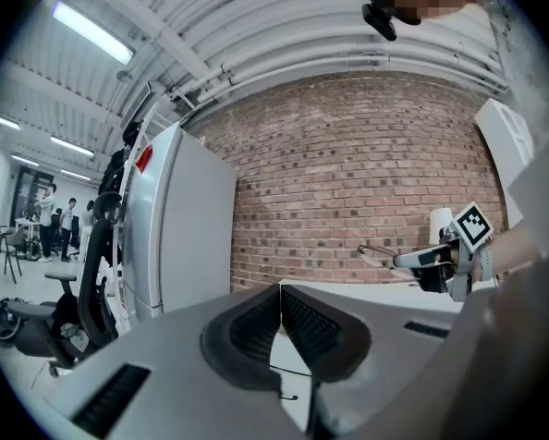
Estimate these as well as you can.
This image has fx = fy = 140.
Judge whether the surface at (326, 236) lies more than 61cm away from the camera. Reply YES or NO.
YES

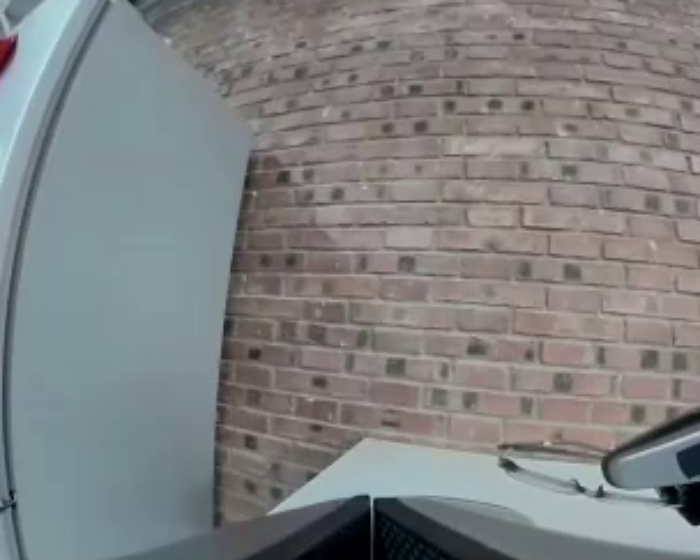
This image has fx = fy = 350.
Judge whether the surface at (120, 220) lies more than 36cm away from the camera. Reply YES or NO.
YES

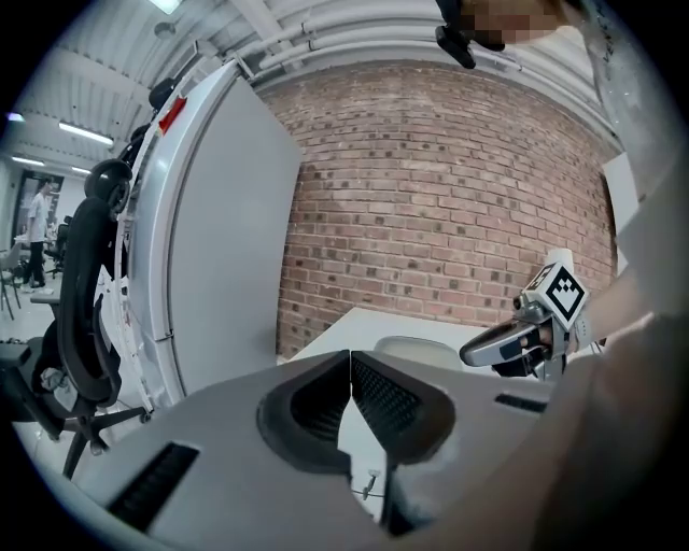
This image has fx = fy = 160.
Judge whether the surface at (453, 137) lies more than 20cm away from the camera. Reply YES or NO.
YES

